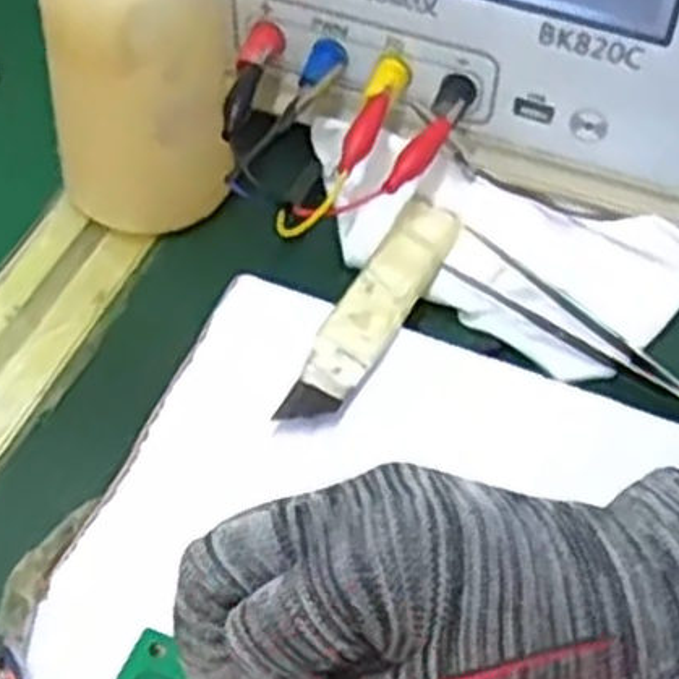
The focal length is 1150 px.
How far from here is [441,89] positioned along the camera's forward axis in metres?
0.43

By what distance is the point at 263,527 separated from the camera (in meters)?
0.27

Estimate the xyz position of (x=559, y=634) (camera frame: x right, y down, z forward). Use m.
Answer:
(0.050, 0.067, 0.256)

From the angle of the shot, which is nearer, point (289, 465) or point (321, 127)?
point (289, 465)

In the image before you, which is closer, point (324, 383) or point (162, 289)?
point (324, 383)

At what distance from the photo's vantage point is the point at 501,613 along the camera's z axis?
0.834ft

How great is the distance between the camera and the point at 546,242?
1.383 feet

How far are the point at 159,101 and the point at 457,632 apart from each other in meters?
0.22

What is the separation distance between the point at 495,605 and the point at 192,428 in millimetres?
137

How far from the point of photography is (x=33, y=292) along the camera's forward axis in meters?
0.42

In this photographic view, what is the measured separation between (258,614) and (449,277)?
0.18 m

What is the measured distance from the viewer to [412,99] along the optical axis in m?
0.44

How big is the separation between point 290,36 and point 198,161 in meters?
0.07

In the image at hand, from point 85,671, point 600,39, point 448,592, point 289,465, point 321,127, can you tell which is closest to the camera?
point 448,592

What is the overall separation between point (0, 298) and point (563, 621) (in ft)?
0.80

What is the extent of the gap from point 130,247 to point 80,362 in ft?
0.18

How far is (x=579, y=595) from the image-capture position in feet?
0.85

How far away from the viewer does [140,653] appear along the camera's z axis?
1.020 ft

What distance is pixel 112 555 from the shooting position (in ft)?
1.09

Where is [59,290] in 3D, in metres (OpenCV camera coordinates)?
(-0.100, -0.016, 0.419)

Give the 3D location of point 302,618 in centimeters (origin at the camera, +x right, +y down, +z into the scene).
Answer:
(-0.8, 6.3, 25.4)

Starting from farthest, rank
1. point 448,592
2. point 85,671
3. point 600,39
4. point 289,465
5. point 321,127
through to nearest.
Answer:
point 321,127 > point 600,39 > point 289,465 > point 85,671 > point 448,592

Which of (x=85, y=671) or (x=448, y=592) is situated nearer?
(x=448, y=592)
